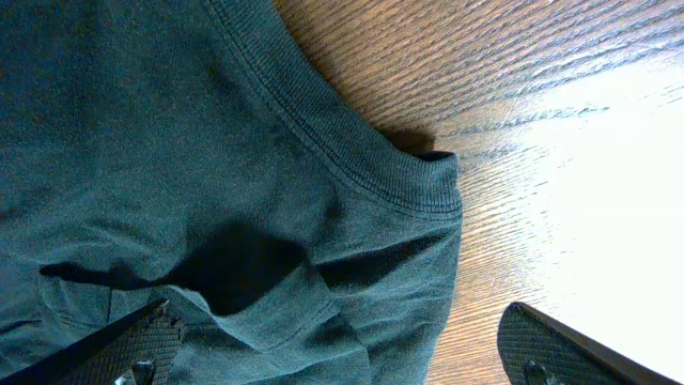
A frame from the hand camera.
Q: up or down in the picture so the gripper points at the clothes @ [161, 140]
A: up
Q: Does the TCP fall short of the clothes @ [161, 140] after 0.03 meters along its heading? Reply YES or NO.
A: YES
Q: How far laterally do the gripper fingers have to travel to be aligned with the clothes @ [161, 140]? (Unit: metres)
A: left: 0.074 meters
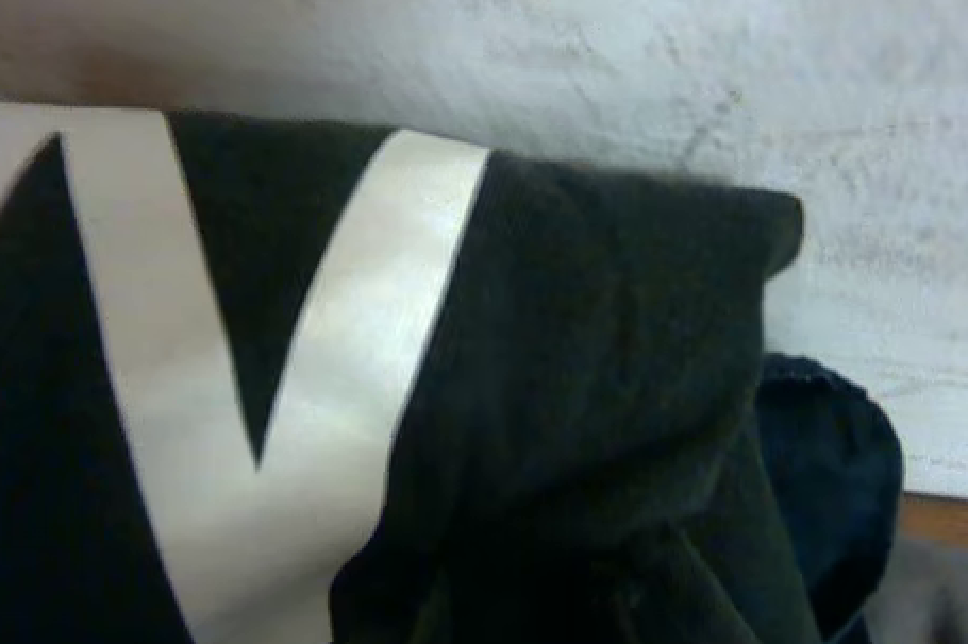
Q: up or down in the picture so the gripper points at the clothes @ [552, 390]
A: up
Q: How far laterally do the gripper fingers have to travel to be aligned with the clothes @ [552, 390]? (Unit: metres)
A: right: 0.004 meters
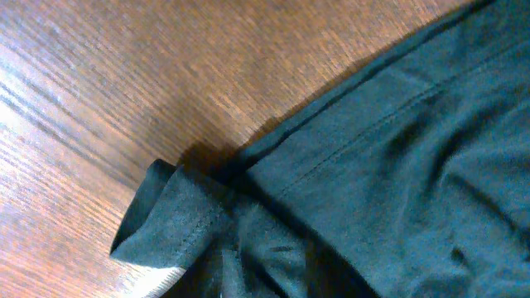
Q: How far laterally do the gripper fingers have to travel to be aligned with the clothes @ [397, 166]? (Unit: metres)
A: right: 0.068 meters
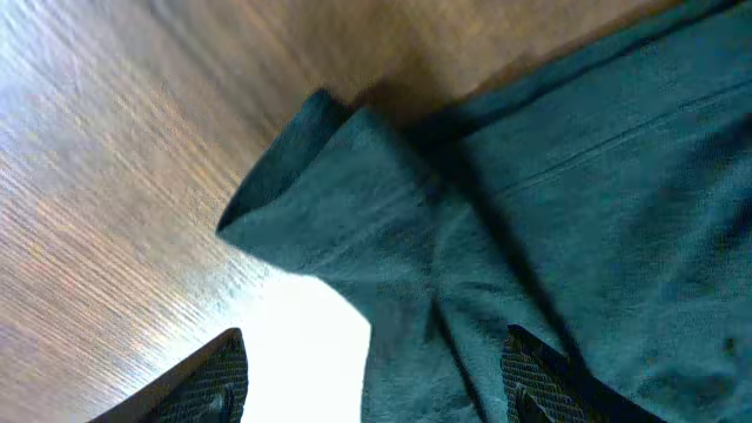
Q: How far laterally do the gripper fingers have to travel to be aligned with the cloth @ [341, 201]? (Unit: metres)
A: left: 0.009 meters
